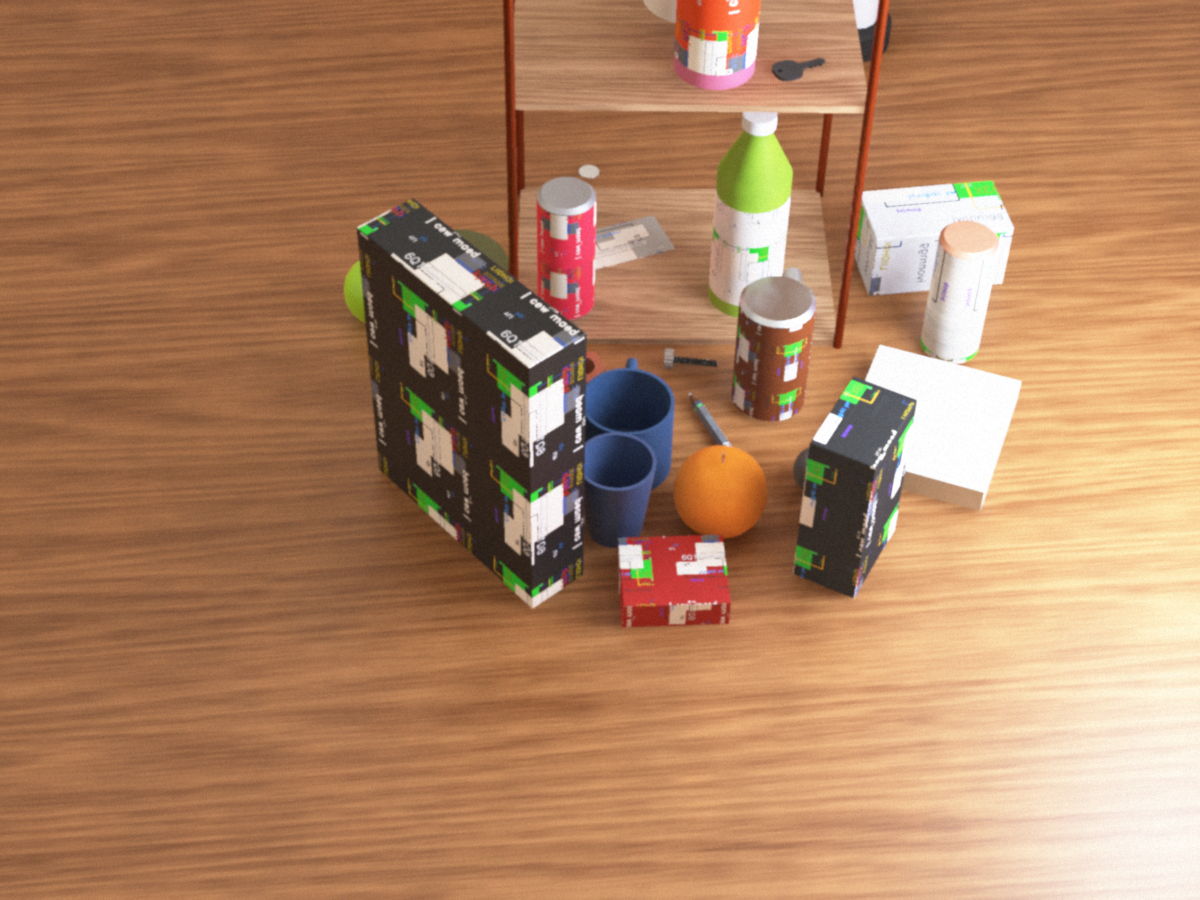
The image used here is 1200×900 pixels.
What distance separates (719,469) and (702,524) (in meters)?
0.048

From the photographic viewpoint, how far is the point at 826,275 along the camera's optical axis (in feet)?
6.395

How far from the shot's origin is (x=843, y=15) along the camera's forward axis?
1785 millimetres

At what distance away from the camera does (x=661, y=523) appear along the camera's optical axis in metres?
1.736

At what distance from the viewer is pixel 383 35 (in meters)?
2.221

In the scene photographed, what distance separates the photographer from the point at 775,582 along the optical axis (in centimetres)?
169.2

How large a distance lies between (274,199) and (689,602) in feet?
2.180

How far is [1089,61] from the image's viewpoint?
2.207 metres

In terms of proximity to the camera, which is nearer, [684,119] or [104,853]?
[104,853]

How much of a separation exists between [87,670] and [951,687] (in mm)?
685

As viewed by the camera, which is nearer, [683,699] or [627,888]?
[627,888]

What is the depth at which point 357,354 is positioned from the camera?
1.874m

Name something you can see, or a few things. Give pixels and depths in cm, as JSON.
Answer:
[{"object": "box", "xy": [476, 399], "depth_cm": 156.1}]

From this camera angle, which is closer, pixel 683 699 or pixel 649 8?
pixel 683 699

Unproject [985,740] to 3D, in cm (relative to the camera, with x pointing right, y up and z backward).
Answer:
(29.9, -22.5, -158.5)

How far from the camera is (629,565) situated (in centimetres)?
166.6

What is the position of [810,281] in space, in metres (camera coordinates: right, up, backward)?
(0.200, 0.160, -1.943)

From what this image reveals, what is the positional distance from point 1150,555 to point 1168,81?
686 mm
